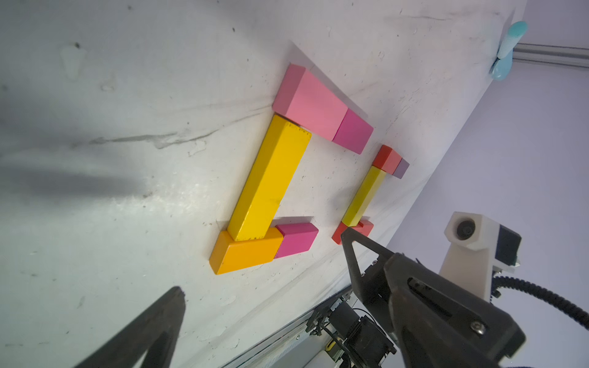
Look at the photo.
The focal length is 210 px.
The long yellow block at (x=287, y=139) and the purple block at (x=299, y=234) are 10.8 cm apart.
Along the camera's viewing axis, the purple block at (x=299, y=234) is 21.3 cm out.
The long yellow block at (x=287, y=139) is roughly 3.1 cm across.
